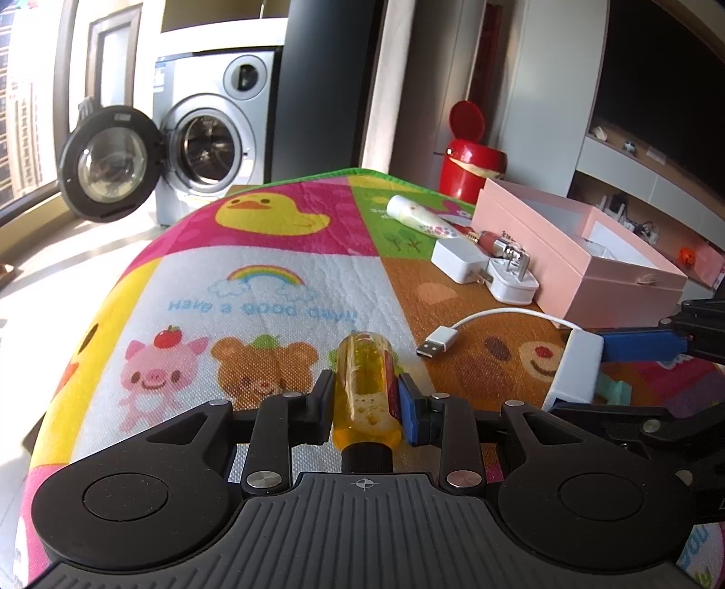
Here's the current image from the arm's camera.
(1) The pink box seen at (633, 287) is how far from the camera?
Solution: 23 centimeters
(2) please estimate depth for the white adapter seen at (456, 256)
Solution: 27 centimeters
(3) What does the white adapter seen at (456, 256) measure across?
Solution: 5 centimeters
